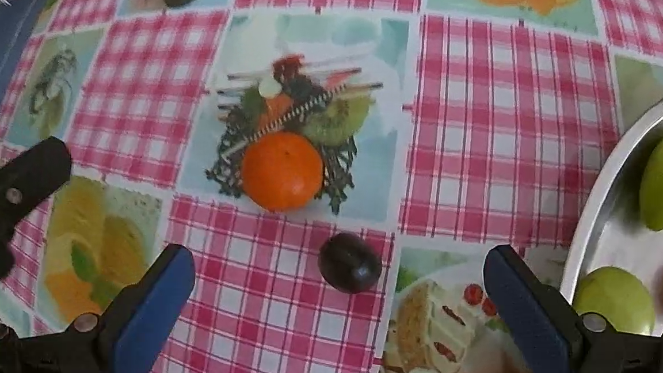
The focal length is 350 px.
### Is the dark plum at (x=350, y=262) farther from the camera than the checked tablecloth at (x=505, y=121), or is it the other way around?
the checked tablecloth

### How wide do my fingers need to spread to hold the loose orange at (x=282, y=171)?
3.6 cm

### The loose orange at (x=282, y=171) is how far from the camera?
14.7 cm

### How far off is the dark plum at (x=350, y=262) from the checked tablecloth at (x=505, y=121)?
10.3 cm

